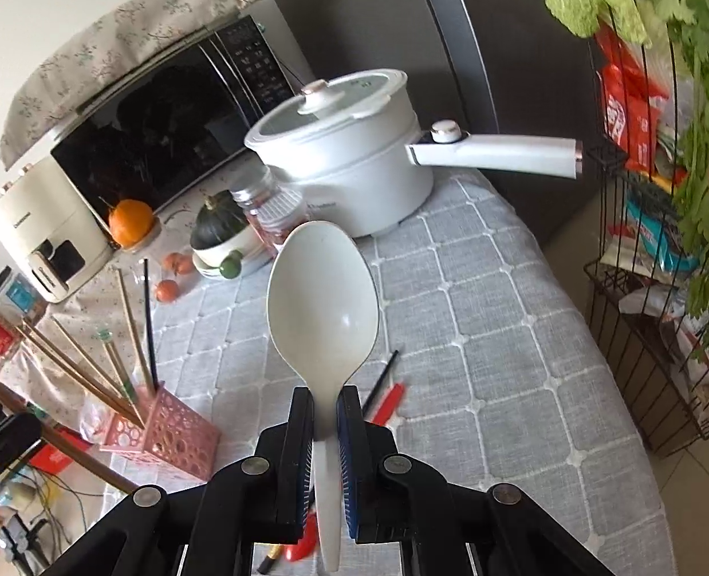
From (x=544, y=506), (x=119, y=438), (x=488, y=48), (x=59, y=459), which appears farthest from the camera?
(x=59, y=459)

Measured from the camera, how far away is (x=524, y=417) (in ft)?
0.825

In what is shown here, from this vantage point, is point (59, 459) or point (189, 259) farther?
point (59, 459)

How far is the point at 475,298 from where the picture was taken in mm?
352

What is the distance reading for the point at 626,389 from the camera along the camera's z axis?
41.1cm

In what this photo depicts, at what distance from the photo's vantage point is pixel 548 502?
0.637 ft

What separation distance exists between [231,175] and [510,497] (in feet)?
2.358

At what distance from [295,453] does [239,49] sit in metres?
0.670

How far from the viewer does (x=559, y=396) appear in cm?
24.8

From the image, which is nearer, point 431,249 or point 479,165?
point 479,165

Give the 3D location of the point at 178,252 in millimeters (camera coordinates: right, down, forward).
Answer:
(-312, -67, 574)

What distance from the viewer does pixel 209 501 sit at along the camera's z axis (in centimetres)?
5.9

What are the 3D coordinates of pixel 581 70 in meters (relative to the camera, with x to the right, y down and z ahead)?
(0.503, -0.478, 0.540)

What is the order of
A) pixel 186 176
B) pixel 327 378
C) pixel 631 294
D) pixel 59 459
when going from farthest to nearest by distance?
1. pixel 59 459
2. pixel 186 176
3. pixel 631 294
4. pixel 327 378

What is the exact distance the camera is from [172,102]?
507 millimetres

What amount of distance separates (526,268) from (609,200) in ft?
2.281

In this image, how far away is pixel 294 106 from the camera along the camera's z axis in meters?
0.473

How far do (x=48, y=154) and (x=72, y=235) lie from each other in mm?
196

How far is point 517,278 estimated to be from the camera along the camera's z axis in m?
0.346

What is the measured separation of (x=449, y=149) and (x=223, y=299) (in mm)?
383

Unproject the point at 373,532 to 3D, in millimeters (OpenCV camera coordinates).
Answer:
(5, 51, 62)

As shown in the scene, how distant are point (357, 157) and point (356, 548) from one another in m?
0.391

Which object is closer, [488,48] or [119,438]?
[119,438]
